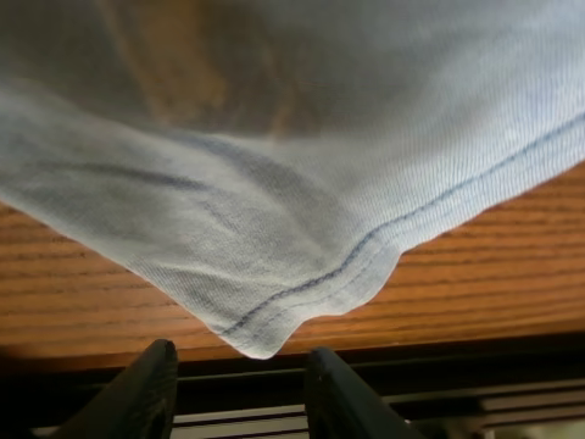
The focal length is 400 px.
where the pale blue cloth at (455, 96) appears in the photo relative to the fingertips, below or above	above
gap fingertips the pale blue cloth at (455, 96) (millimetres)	74
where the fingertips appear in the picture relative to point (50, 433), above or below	above
